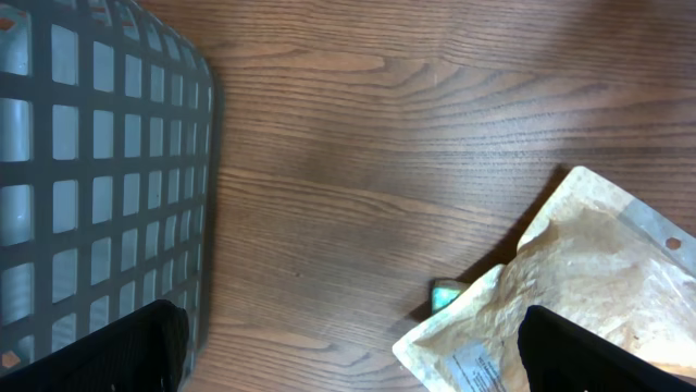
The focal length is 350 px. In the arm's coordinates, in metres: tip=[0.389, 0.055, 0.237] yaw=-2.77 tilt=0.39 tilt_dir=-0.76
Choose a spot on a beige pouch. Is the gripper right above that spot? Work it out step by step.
Beige pouch: at (595, 268)
Going straight down, the gripper lands at: (392, 208)
Gap right in the image ≈ 0.141 m
Gap up in the image ≈ -0.026 m
Image right, in the arm's axes = (cos(yaw), sin(yaw)) = (cos(-2.77), sin(-2.77)) = (-0.932, -0.363)
Image up, in the arm's axes = (-sin(yaw), cos(yaw)) = (0.363, -0.932)
Move = gap right * image right + gap up * image up = 0.141 * (-0.932, -0.363) + (-0.026) * (0.363, -0.932) = (-0.141, -0.027) m
New position = tip + move = (0.389, 0.055) + (-0.141, -0.027) = (0.248, 0.028) m
Length of the move = sqrt((-0.141)^2 + (-0.027)^2) = 0.144 m
Lined up (within 0.02 m)? 0.144 >= 0.02, so no
